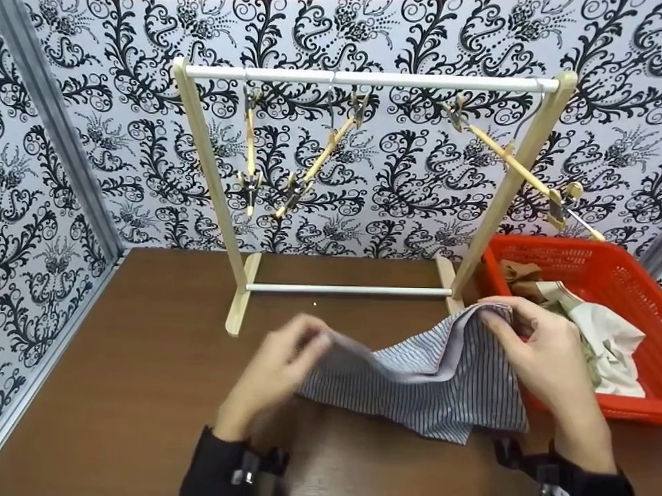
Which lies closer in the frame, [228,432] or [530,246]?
[228,432]

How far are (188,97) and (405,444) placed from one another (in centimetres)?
56.6

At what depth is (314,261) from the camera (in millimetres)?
831

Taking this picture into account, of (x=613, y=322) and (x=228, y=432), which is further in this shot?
(x=613, y=322)

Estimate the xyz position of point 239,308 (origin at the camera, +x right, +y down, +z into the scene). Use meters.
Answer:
(-0.181, 0.119, 0.693)

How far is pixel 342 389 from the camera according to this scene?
1.869 ft

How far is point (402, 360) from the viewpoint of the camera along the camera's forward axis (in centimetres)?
50.6

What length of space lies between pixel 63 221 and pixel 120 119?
0.803ft

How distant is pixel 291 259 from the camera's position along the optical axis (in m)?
0.837

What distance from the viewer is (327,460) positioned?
521mm

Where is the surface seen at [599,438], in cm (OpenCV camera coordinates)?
(24.5, 17.6, 36.5)

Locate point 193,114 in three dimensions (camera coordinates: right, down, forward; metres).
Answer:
(-0.178, -0.172, 0.447)

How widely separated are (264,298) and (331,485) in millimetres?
360

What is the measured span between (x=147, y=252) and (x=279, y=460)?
24.30 inches

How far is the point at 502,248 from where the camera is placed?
0.836 metres

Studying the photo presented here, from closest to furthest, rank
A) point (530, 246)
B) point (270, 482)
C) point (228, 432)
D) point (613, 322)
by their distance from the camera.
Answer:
point (228, 432)
point (270, 482)
point (613, 322)
point (530, 246)

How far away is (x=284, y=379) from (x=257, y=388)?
3.3 centimetres

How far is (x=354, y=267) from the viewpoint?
32.30 inches

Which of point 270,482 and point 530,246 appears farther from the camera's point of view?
point 530,246

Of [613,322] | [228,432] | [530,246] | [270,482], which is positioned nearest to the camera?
[228,432]

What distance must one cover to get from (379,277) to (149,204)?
53.5cm

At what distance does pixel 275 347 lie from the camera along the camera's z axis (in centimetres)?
42.9

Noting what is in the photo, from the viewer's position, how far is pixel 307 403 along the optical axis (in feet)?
1.885
